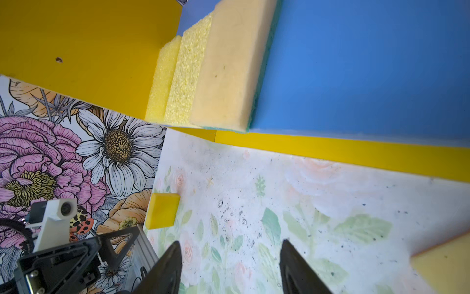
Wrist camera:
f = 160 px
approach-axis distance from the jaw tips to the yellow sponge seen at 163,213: 26.6 cm
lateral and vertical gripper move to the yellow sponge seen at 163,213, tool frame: left 17.5 cm and down 23.8 cm
